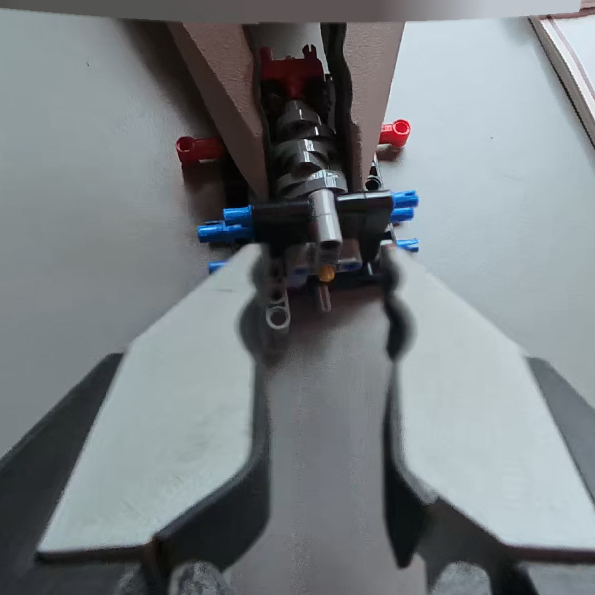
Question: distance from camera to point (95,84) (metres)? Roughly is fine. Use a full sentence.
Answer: Along the camera's viewing axis, point (95,84) is 0.21 m out.

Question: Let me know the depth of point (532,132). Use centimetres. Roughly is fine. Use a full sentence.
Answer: Point (532,132) is at a depth of 21 cm.

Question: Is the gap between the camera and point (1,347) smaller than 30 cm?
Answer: Yes.

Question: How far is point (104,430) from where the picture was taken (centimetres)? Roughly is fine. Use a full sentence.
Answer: The depth of point (104,430) is 8 cm.

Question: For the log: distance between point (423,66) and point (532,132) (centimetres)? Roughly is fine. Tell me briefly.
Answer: Straight-line distance, point (423,66) to point (532,132): 5 cm.

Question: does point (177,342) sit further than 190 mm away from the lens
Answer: No.

